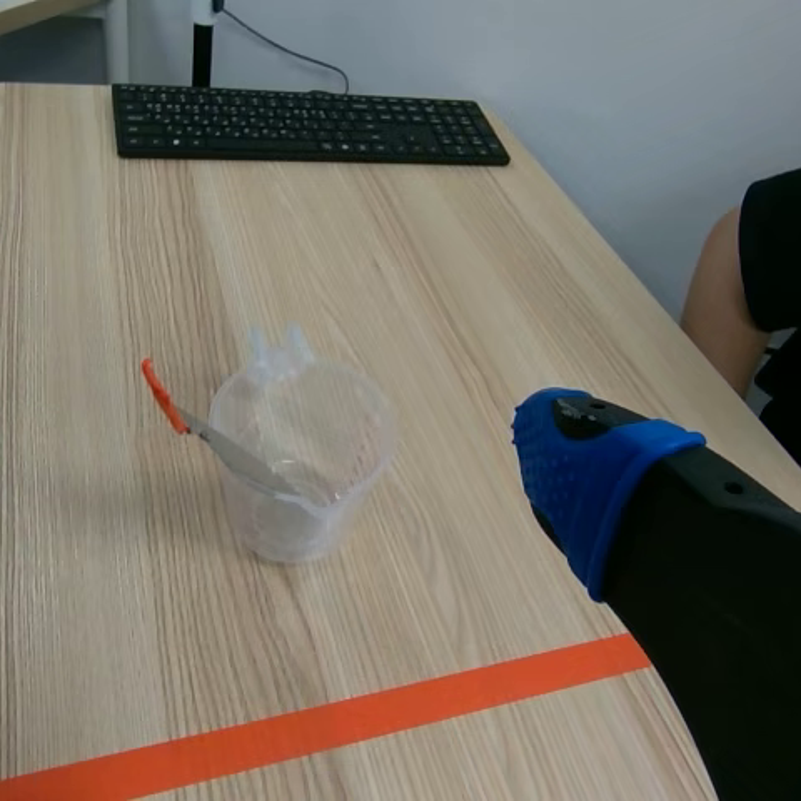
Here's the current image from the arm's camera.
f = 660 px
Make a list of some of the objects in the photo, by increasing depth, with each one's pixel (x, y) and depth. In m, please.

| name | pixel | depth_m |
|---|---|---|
| clear plastic cup | [319, 424] | 0.397 |
| black keyboard | [151, 122] | 0.627 |

